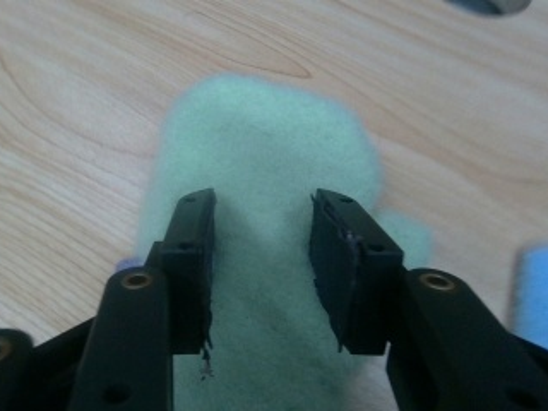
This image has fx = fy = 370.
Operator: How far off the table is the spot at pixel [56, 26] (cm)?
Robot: 0.0 centimeters.
